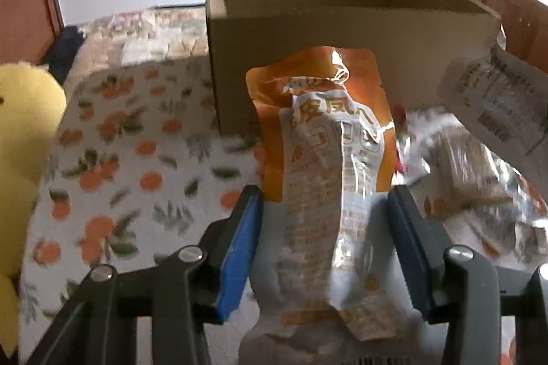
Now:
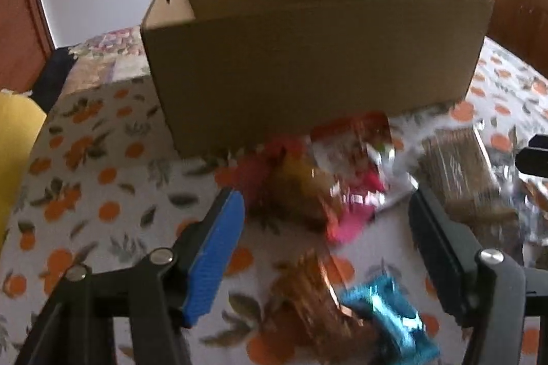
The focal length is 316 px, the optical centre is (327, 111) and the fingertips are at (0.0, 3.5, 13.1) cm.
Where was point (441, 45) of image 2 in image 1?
[453, 54]
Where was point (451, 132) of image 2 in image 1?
[457, 128]
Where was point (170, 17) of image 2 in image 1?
[216, 7]
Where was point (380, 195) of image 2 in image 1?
[400, 175]
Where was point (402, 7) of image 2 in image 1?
[425, 19]
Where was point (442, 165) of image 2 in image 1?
[451, 154]
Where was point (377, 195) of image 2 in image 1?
[398, 175]
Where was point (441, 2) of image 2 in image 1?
[457, 18]
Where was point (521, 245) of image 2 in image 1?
[514, 224]
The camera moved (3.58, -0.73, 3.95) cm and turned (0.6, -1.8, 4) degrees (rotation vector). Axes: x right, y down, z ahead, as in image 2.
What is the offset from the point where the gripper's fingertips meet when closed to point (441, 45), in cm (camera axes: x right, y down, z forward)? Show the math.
In image 1: (453, 54)
Lens distortion: too large to triangulate
Depth ~ 27.3 cm
Right of the camera ~ 10.4 cm
Down from the camera ~ -6.1 cm
Offset = (right, down, depth) - fingertips = (10.4, -6.1, 27.3) - (0.0, 3.5, 13.1) = (10.4, -9.6, 14.2) cm
Is that point where the fingertips would close? no
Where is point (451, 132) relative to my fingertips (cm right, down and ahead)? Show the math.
In image 1: (457, 128)
Lens distortion: too large to triangulate
Depth ~ 25.3 cm
Right of the camera ~ 10.5 cm
Down from the camera ~ 1.7 cm
Offset = (right, down, depth) - fingertips = (10.5, 1.7, 25.3) - (0.0, 3.5, 13.1) = (10.5, -1.8, 12.2) cm
Is that point where the fingertips would close? no
